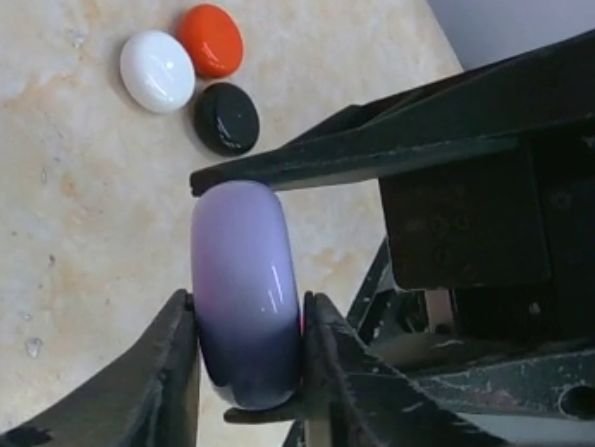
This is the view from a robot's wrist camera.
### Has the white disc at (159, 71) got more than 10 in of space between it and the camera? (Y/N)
Y.

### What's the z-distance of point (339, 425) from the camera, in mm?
Seen from the camera, point (339, 425) lies at a depth of 80 mm.

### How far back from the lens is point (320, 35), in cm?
The distance between the lens and point (320, 35) is 56.3 cm.

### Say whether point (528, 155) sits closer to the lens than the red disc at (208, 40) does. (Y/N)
Y.

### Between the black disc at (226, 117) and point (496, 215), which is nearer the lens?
Between point (496, 215) and the black disc at (226, 117), the one more in the foreground is point (496, 215).

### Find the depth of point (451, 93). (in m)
The camera sees point (451, 93) at a depth of 0.160 m.

